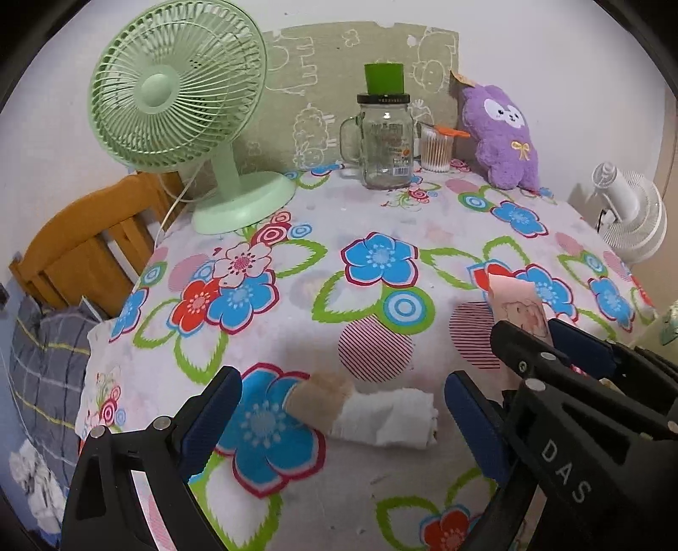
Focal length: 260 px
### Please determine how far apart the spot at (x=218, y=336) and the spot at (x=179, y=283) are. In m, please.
I'd say 0.109 m.

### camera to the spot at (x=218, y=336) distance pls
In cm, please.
20.4 cm, roughly.

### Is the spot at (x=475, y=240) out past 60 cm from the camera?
no

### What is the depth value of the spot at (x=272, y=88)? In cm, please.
Maybe 32.4 cm.

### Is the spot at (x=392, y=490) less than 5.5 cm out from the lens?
no

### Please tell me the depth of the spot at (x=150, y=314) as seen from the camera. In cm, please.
It's 23.1 cm away.

